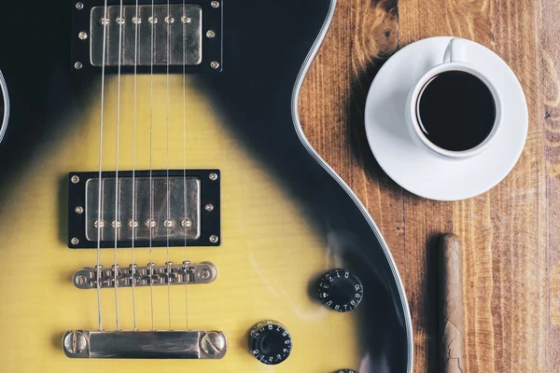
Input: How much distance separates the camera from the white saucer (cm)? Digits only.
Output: 49.9
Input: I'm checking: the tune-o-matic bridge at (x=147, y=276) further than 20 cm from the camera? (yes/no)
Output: Yes.
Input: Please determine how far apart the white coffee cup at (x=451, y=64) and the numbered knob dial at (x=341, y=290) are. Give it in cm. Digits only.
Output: 15.1
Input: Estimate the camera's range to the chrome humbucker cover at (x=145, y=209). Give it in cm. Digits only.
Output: 49.3
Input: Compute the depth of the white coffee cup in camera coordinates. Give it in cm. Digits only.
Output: 47.5
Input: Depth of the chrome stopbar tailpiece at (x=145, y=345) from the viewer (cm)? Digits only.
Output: 47.9
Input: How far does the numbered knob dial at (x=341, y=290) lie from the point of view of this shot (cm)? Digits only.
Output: 47.9
